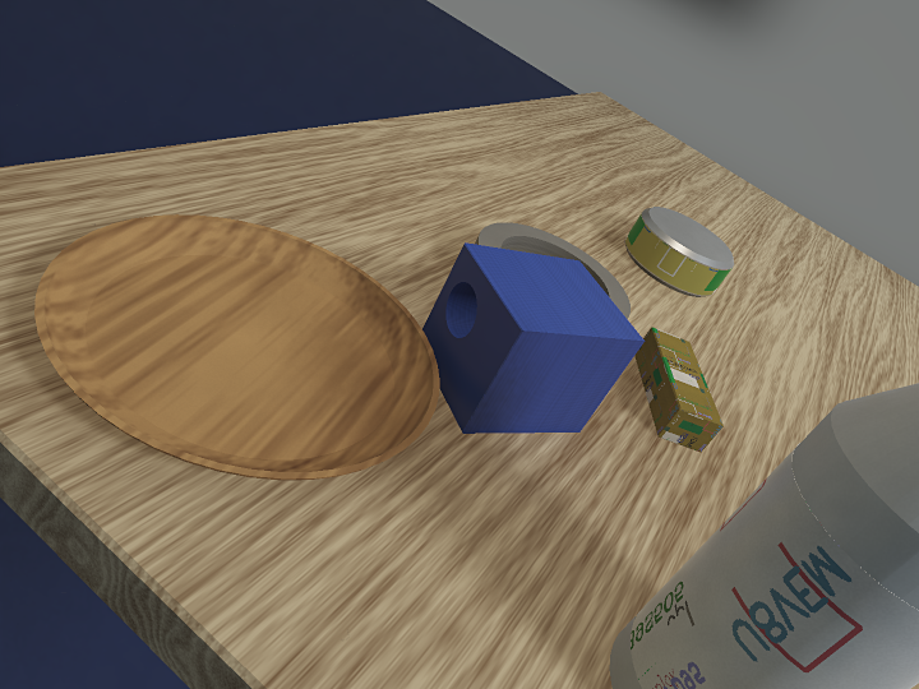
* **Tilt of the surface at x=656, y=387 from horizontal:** 90 degrees
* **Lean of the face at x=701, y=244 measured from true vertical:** 90 degrees
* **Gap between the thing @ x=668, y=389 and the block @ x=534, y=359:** 5 cm
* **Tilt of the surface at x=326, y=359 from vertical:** 90 degrees
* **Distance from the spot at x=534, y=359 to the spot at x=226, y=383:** 13 cm
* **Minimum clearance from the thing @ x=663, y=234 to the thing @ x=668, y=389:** 12 cm
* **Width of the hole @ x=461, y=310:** 3 cm
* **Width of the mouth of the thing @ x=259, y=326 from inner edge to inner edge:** 16 cm
